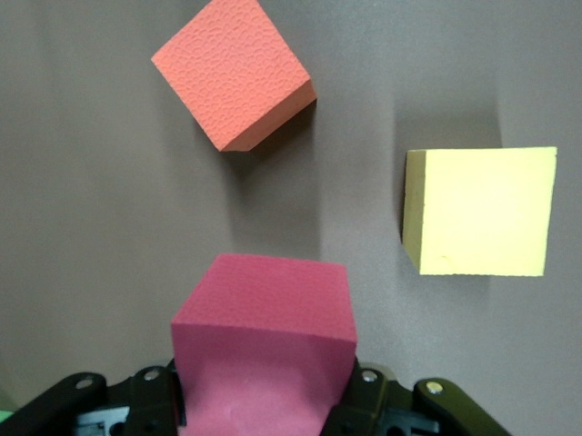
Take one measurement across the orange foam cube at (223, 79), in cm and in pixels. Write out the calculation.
True span ≈ 5.9 cm
Edge pixels: (187, 107), (282, 37)
Apparent span = √((282 - 187)² + (107 - 37)²) = 118 px
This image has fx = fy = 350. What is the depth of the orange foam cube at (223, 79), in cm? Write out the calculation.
Distance = focal length × true span / apparent span = 350 × 5.9 / 118 = 17.5 cm
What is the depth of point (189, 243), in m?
0.261
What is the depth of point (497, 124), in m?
0.219
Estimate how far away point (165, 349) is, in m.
0.281
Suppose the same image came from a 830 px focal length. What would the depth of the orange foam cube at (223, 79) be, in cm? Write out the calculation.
Distance = focal length × true span / apparent span = 830 × 5.9 / 118 = 41.5 cm
